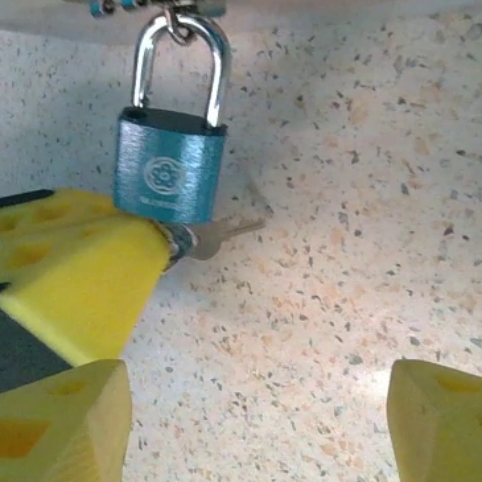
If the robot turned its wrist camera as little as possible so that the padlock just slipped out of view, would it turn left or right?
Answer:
Right.
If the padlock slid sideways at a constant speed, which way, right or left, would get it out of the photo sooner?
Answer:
Left.
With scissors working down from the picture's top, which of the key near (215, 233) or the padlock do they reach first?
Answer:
The padlock.
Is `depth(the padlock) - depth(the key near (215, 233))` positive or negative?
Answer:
Negative.
